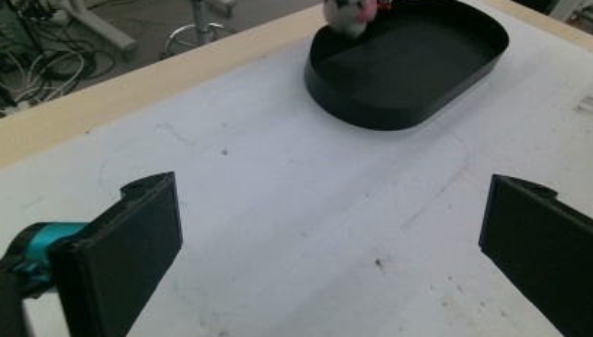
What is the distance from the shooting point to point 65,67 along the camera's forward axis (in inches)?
49.48

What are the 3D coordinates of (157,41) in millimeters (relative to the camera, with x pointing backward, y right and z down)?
(-1436, -636, -581)

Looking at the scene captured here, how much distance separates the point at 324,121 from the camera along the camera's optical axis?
0.309 metres

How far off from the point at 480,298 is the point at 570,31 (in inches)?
21.96

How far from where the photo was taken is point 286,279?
214mm

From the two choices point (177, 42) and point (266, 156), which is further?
point (177, 42)

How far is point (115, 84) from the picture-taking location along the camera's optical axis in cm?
34.3

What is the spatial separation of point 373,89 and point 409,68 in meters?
0.069

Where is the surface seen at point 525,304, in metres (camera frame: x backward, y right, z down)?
(-0.218, 0.161, 0.095)

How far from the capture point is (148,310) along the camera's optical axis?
7.66 inches

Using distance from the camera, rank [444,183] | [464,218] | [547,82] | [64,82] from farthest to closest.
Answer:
[64,82], [547,82], [444,183], [464,218]

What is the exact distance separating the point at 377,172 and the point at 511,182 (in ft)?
0.631

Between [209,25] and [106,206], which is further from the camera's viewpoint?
[209,25]

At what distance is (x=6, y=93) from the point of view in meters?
1.092

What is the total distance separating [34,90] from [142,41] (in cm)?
47.9

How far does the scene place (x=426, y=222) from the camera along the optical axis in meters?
0.251

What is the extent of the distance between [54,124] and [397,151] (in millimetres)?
329

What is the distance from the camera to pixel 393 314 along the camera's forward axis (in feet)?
0.677

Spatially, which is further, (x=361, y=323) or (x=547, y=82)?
(x=547, y=82)

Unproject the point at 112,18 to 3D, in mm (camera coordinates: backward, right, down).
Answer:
(-1526, -895, -731)

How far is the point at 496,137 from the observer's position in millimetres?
320

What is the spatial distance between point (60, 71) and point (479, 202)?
1515 millimetres

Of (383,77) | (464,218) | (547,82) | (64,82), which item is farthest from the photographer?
(64,82)
